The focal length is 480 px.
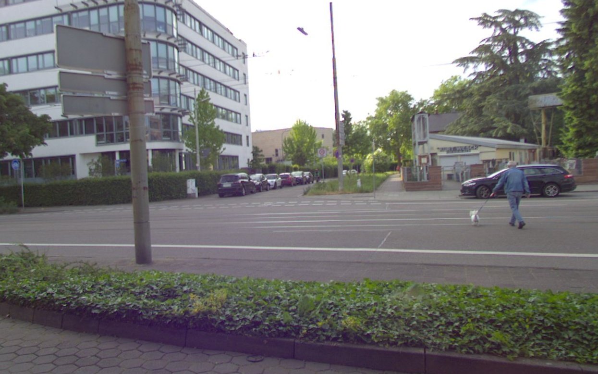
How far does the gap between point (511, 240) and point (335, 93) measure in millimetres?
21029

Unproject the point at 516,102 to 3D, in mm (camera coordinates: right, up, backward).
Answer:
(30805, 11915, -73275)

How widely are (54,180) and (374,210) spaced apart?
99.7ft

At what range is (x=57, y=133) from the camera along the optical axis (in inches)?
1609

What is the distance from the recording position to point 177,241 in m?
12.9

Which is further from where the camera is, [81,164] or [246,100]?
[246,100]

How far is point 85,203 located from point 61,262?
23.5 meters

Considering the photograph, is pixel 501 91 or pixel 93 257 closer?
pixel 93 257

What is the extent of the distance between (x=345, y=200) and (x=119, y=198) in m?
15.0

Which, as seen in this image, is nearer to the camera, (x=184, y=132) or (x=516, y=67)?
(x=184, y=132)

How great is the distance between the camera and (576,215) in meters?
15.0

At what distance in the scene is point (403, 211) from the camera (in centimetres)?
1890

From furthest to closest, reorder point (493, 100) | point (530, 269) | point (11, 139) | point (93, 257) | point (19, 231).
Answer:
point (493, 100)
point (11, 139)
point (19, 231)
point (93, 257)
point (530, 269)

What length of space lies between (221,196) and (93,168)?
14.6 m

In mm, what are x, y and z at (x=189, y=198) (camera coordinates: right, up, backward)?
(-7882, -782, -33578)

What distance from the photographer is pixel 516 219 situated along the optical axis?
13.1 metres

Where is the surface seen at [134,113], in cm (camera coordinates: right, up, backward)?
(-318, 137, -892)

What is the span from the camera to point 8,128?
1147 inches

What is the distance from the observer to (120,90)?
29.5 feet

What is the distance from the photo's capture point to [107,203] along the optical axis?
31.1 m

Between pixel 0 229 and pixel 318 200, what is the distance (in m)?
16.6

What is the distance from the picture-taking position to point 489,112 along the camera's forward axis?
239 feet

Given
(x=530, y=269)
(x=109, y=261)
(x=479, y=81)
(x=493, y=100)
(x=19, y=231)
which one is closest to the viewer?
(x=530, y=269)
